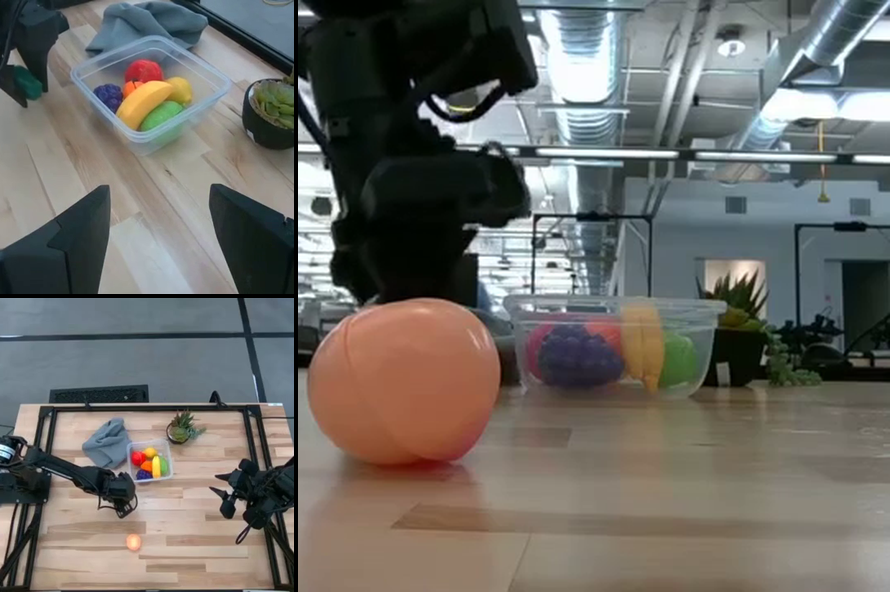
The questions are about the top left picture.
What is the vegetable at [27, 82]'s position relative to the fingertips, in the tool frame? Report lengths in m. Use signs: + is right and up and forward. [-0.165, +0.012, +0.286]
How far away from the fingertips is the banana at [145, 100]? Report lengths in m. 0.237
